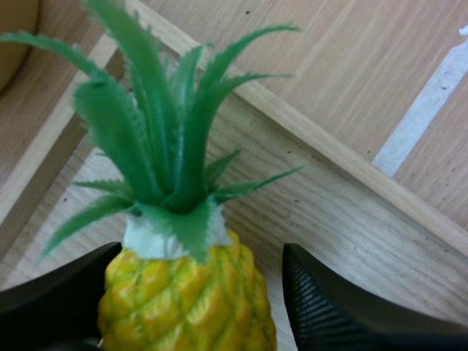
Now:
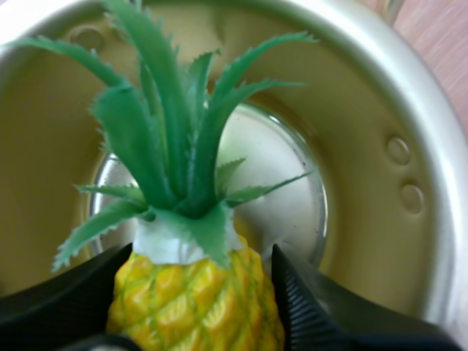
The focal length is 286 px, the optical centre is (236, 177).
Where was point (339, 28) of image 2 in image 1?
out of view
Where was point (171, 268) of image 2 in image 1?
moved
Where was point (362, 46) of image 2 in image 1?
out of view
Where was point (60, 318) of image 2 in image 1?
on the gripper
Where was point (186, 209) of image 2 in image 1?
moved
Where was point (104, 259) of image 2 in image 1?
on the gripper
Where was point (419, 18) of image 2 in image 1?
out of view
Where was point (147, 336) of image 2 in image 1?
moved
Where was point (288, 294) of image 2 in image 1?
on the gripper
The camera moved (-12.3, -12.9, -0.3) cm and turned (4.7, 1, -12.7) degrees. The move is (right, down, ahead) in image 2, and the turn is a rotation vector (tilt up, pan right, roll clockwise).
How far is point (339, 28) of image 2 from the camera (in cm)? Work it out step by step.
Match in image 1: out of view, so can't triangulate
Depth ≈ 7.5 cm
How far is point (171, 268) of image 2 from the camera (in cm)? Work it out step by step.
Match in image 1: it moved, so can't triangulate
Depth ≈ 8.0 cm
